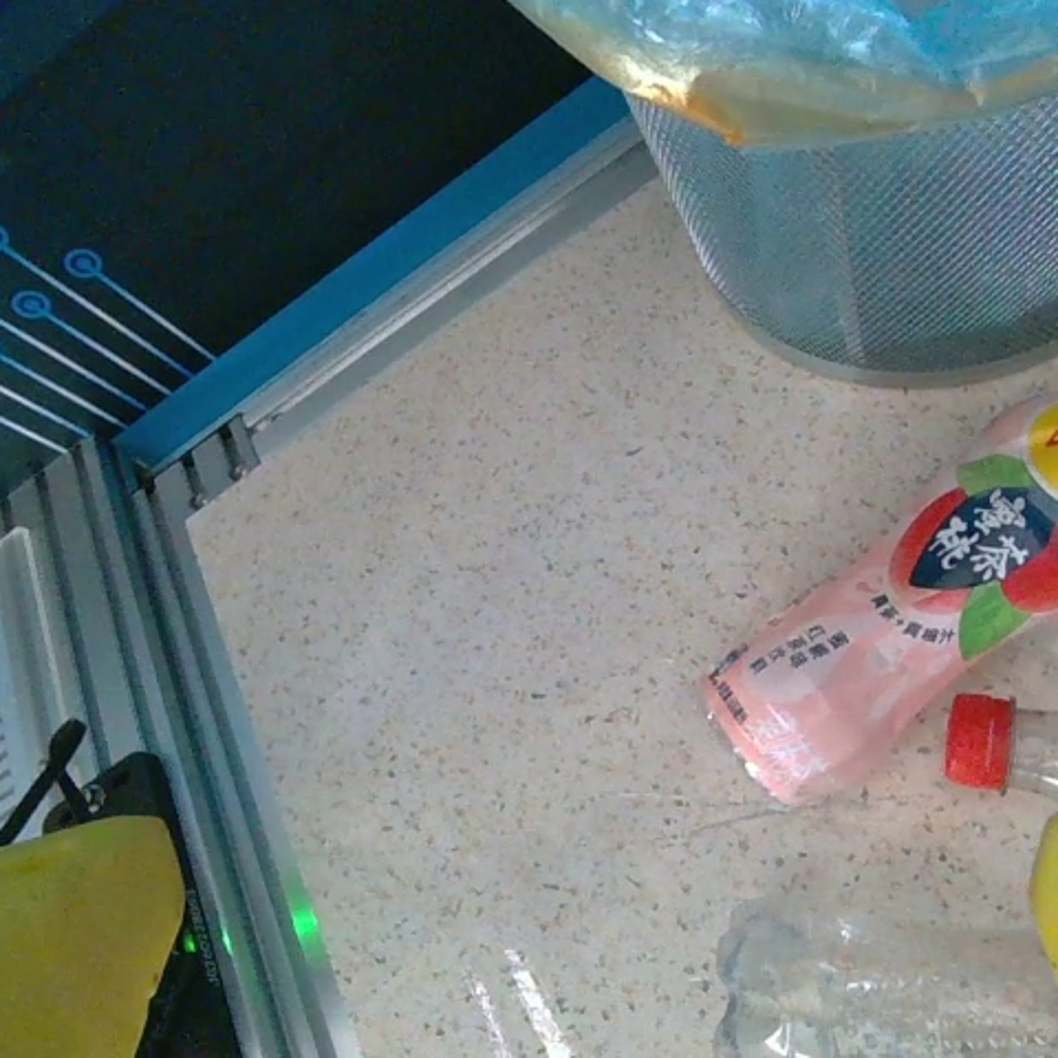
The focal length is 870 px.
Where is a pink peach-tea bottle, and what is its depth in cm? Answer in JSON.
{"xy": [962, 607], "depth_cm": 27.3}
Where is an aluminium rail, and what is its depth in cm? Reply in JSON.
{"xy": [212, 640], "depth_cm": 45.6}
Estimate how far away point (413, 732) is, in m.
0.390
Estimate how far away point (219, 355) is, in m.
0.538
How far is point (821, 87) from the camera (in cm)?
17.9
